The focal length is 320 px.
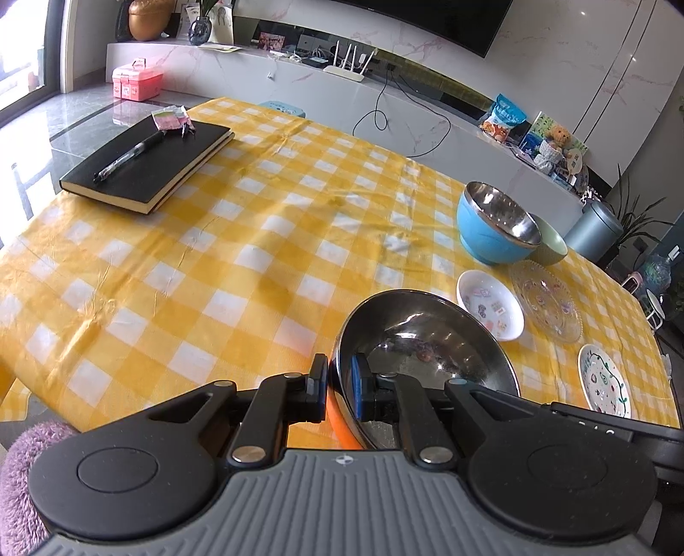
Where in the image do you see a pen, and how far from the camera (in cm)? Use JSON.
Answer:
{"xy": [129, 156], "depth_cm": 28.3}

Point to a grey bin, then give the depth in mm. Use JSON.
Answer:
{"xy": [591, 233], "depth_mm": 1285}

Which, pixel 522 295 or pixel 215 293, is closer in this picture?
pixel 215 293

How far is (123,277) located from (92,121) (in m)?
1.607

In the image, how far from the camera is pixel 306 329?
252mm

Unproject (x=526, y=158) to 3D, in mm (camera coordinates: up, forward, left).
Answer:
(673, 1398, -975)

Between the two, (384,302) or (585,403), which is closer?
(384,302)

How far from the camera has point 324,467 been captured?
0.186ft

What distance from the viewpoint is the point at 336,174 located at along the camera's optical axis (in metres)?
0.426

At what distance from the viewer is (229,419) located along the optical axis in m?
0.082

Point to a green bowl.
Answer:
(551, 246)

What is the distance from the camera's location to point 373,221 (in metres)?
0.377

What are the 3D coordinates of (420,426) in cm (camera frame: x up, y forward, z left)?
(-3.4, 7.1, -1.9)

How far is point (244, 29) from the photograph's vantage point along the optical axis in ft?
4.460

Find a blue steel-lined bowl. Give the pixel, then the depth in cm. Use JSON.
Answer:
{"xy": [491, 228], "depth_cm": 33.9}

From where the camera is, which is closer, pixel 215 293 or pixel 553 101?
pixel 215 293

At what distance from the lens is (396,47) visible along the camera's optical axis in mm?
1303

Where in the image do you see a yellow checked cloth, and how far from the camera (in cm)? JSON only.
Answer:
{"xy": [222, 265], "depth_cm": 26.7}

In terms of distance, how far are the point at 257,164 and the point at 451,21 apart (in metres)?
1.436

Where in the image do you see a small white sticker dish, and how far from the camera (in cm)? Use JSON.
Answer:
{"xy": [490, 303], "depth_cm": 34.4}

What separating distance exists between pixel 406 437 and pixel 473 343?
146mm

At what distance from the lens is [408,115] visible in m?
1.342

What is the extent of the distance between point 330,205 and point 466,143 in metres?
1.314
